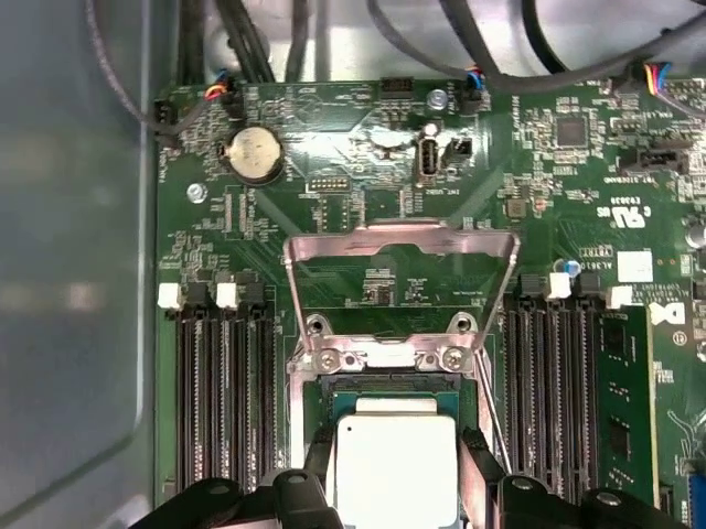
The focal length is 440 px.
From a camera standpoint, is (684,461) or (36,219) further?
(684,461)

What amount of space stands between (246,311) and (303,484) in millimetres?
76

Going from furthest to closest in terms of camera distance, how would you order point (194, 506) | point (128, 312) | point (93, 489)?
point (128, 312), point (93, 489), point (194, 506)

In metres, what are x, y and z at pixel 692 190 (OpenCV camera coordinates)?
(0.131, -0.032, 0.166)

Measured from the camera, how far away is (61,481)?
0.12m

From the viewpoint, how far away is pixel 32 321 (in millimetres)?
110

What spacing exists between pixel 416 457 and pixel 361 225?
3.37 inches

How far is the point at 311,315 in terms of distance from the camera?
0.545 ft

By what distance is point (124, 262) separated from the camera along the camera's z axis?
0.503ft

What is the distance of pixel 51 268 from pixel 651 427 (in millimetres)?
179

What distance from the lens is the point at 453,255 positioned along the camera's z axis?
0.556 ft

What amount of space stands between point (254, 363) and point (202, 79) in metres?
0.12

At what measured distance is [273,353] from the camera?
0.539 feet

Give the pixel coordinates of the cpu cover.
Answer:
(399, 237)

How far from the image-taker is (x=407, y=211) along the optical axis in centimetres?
16.8

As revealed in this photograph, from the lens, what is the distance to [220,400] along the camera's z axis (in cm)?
16.3

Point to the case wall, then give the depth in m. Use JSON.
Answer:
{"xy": [67, 276], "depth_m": 0.124}

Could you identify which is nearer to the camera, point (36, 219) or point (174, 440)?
point (36, 219)

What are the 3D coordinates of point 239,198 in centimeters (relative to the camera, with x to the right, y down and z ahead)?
(-4.3, -2.9, 17.0)
